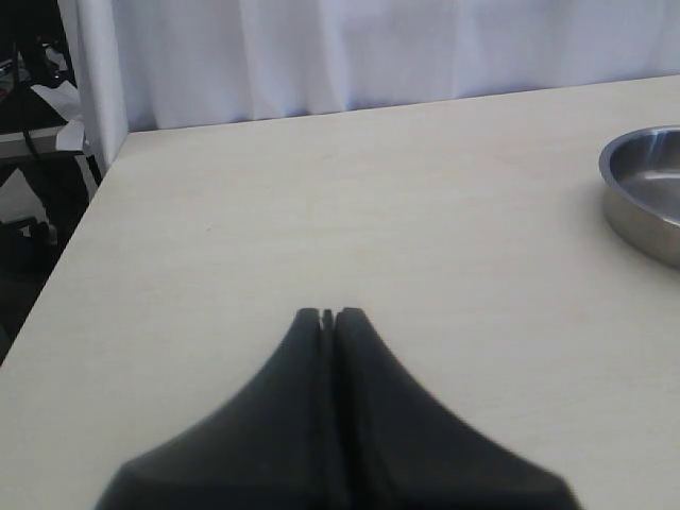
Prompt: What distance is the steel bowl located at <638, 202> from the camera at? Round it.
Response: approx. 15 inches

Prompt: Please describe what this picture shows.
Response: The picture shows a pale, mostly bare tabletop with a metal bowl at the right edge, a white curtain behind it, and dark gripper fingers in the foreground.

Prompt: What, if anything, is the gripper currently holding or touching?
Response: Nothing visible

Prompt: Estimate the camera's range to pixel <209, 361>. Round it.
Response: approx. 14 inches

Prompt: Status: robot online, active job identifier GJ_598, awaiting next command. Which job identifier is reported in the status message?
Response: GJ_598

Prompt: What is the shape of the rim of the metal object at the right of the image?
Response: The rim appears to be round.

